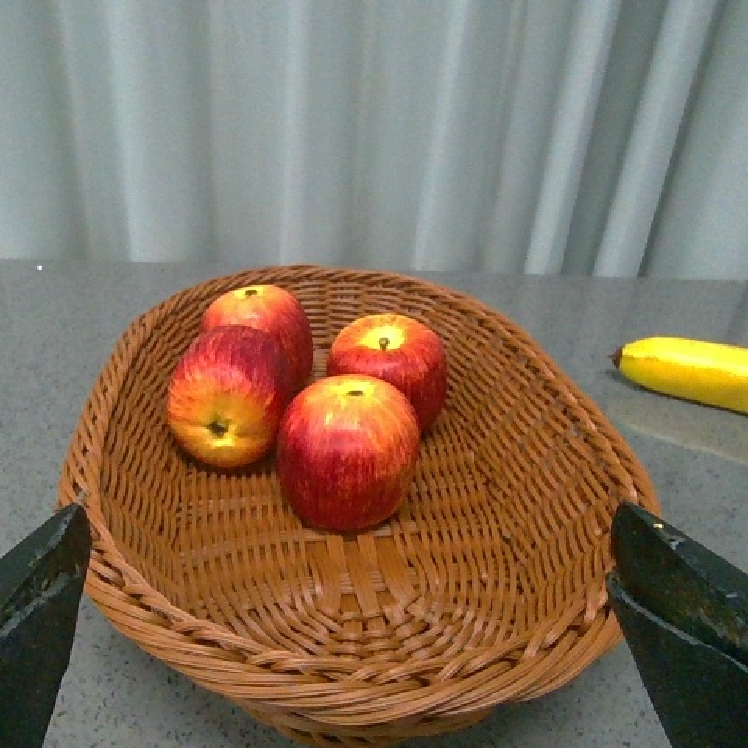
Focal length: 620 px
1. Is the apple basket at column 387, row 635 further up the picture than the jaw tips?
No.
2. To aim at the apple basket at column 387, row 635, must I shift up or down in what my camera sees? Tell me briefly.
Down, in the camera frame.
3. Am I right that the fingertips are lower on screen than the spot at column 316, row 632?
No.
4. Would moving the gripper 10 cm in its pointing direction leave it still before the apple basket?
No
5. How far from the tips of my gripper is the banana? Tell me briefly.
About 42.3 cm from the banana.
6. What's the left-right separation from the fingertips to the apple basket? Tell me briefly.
About 3.2 cm right.
